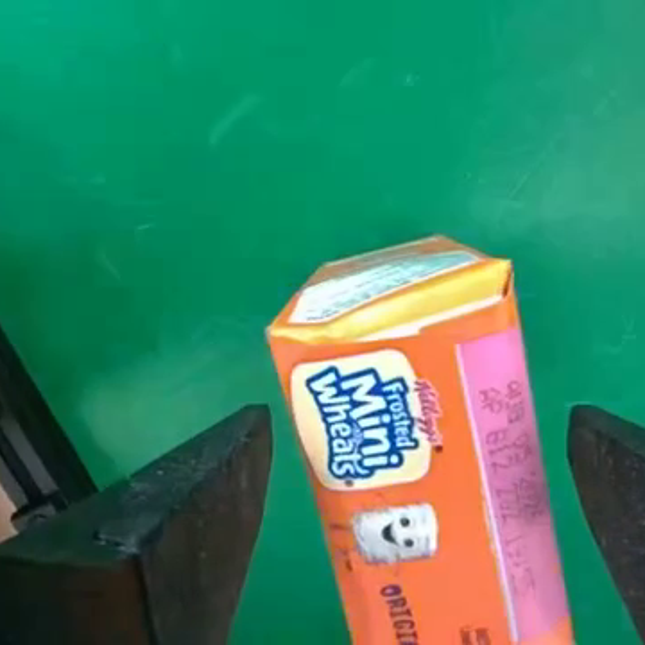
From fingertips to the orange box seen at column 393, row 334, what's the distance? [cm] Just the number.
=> 2.3
